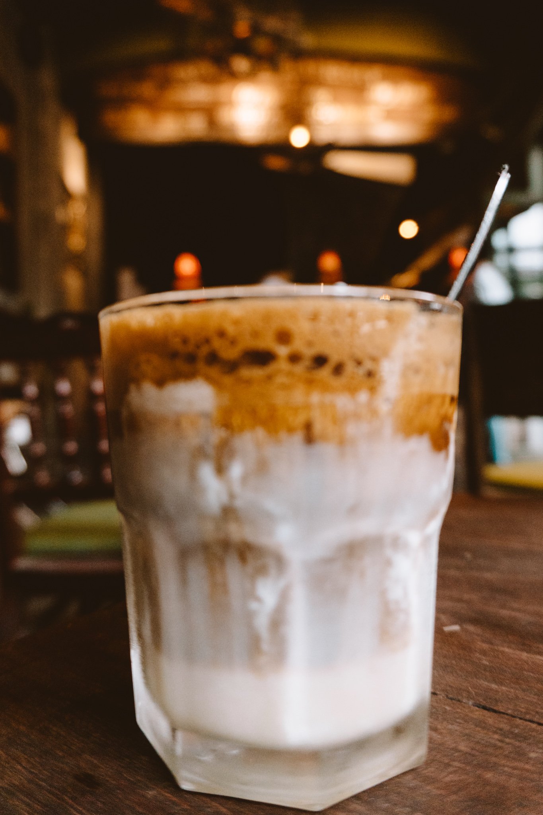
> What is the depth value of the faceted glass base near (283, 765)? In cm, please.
18.4 cm.
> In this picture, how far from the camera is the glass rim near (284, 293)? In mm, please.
180 mm.
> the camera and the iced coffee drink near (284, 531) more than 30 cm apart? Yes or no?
No.
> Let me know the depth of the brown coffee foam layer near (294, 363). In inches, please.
7.2 in.
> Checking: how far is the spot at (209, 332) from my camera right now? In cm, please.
18.4 cm.
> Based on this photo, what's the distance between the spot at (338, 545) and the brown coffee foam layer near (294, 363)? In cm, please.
4.6 cm.
